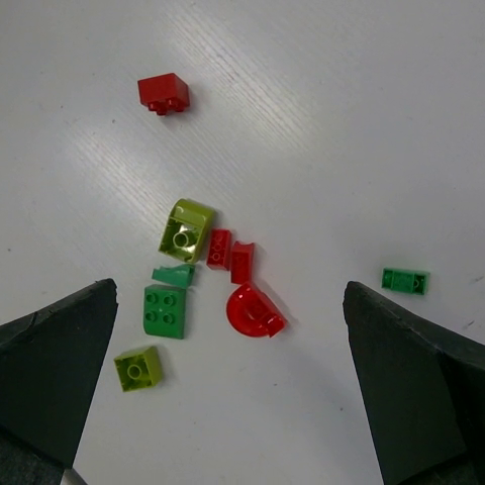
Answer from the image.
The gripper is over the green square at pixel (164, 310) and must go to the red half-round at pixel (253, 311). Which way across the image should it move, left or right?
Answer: Right
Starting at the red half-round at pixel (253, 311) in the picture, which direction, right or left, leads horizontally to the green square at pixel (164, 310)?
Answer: Left
